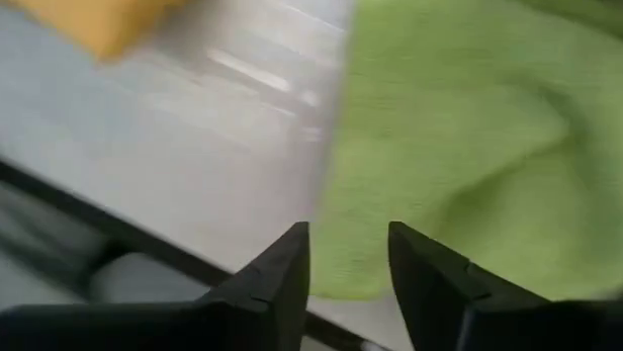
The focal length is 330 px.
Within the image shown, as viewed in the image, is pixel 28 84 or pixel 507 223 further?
pixel 28 84

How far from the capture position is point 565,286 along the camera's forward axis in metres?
0.17

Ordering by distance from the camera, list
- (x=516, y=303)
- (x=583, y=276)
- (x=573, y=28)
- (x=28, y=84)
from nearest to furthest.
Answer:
(x=516, y=303) → (x=573, y=28) → (x=583, y=276) → (x=28, y=84)

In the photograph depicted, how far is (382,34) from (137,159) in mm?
161

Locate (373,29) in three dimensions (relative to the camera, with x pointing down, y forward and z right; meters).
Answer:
(-0.067, 0.151, 0.029)

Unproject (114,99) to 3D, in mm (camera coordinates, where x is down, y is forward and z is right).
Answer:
(-45, 199, -117)

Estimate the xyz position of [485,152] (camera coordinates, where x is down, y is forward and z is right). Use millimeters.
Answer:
(-12, 160, 86)

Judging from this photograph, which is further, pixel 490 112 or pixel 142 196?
pixel 142 196

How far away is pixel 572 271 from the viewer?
165 mm

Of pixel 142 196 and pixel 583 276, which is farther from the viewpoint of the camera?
pixel 142 196

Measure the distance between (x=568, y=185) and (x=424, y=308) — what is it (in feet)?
0.46

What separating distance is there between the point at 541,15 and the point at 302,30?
108 mm

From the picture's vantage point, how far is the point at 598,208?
0.16 meters

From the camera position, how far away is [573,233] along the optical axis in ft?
0.54

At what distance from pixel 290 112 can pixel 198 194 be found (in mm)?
78

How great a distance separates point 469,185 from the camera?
0.544 feet

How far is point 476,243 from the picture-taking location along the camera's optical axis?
17.4 cm

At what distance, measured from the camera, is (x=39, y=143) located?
0.706 ft

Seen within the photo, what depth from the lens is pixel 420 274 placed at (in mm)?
79

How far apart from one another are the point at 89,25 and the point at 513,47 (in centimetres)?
18.5

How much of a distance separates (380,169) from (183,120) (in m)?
0.12

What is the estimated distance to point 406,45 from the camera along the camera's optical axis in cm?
14.9

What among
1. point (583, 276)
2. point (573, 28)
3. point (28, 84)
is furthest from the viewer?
point (28, 84)
